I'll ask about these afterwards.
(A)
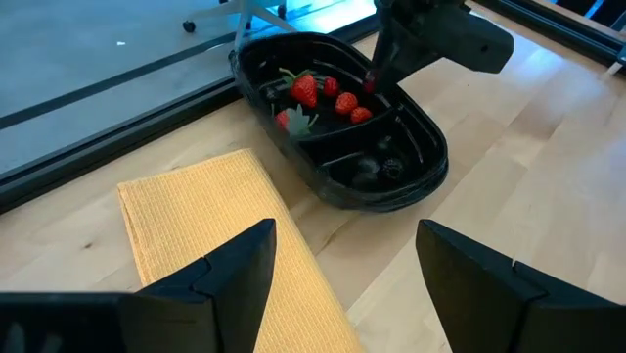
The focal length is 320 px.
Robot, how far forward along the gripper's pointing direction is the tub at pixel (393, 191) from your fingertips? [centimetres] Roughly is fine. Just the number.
14

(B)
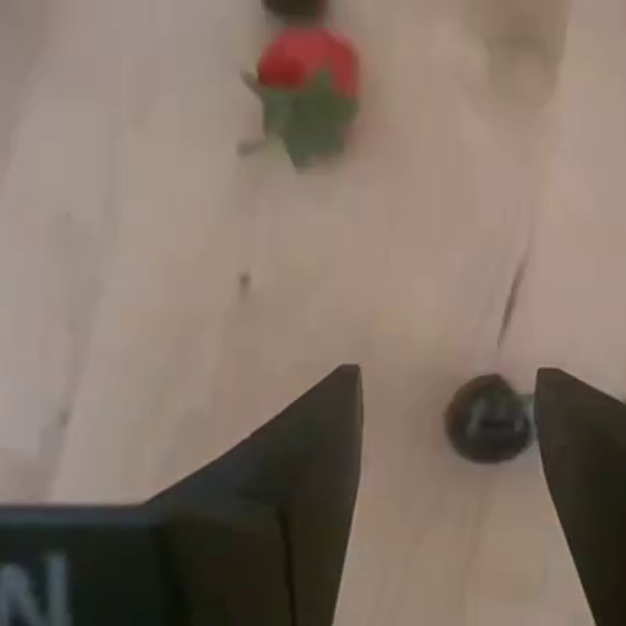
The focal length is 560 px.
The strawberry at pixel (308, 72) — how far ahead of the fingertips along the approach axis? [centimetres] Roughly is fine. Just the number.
9

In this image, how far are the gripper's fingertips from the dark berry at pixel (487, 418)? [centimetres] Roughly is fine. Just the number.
5

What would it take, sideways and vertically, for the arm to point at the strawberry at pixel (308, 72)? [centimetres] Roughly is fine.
4 to the left; 6 up

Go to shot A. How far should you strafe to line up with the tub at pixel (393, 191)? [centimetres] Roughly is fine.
5 to the right

